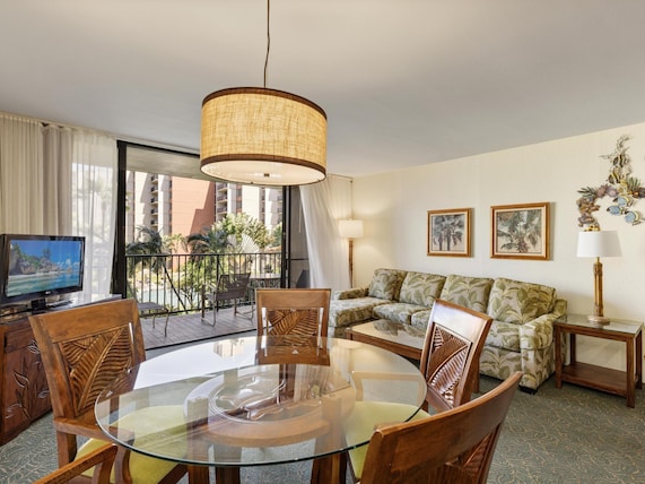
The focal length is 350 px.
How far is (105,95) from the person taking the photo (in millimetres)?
2654

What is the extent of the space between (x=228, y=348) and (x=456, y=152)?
3341mm

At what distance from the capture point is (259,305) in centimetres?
242

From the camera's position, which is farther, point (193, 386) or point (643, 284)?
point (643, 284)

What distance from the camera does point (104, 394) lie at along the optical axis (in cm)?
151

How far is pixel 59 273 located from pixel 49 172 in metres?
1.01

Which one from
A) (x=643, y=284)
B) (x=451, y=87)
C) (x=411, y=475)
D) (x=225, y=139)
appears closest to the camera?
(x=411, y=475)

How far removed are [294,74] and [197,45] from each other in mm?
593

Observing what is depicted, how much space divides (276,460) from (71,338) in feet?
3.58

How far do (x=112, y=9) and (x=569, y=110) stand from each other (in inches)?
125

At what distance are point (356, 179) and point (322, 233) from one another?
1.13m

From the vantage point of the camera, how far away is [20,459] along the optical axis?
82.9 inches

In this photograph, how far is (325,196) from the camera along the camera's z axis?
539 cm

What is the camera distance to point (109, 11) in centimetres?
169

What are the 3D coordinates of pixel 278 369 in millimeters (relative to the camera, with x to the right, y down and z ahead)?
(-230, 672, 1856)

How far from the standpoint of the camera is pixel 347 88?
8.02ft

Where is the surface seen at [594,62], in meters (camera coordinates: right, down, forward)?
(1.63, -1.07, 2.02)

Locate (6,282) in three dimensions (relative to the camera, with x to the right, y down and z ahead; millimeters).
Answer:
(-2118, 270, 2435)

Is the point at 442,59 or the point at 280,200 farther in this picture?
the point at 280,200

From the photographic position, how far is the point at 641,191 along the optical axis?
302 cm

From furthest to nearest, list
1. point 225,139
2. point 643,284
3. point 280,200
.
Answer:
1. point 280,200
2. point 643,284
3. point 225,139

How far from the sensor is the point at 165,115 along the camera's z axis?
3.04 meters

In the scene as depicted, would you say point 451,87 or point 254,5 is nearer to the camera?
point 254,5
